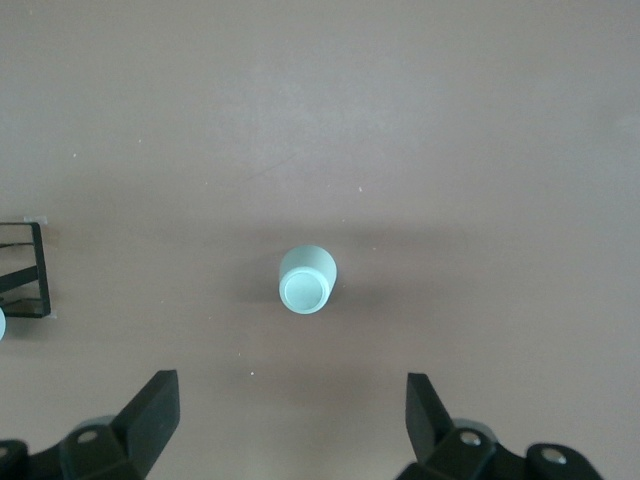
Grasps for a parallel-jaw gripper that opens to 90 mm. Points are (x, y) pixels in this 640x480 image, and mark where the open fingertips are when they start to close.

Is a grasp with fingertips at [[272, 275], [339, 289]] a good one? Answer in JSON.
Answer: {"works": true}

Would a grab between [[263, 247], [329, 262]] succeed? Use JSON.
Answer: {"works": false, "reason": "slips"}

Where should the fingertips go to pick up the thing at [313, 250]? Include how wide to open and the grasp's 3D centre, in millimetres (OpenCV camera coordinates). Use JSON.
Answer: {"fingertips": [[273, 273], [339, 285]], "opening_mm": 79, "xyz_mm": [-19, 45, 460]}

